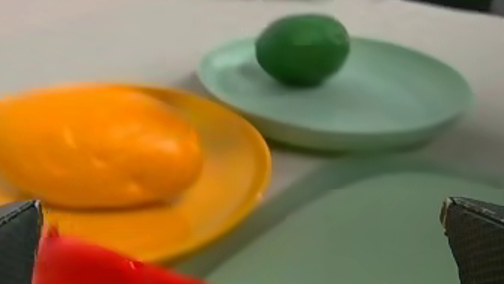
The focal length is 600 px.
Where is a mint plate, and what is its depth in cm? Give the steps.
Position in the image: (384, 108)
Opposite edges: (210, 94), (469, 84)
Apparent size = sqrt((469 - 210)^2 + (94 - 84)^2) = 259 px
True size: about 18.3 cm
Distance from the camera = focal length * true size / apparent size = 600 * 18.3 / 259 = 42.4 cm
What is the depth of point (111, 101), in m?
0.30
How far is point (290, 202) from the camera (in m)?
0.32
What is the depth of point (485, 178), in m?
0.34
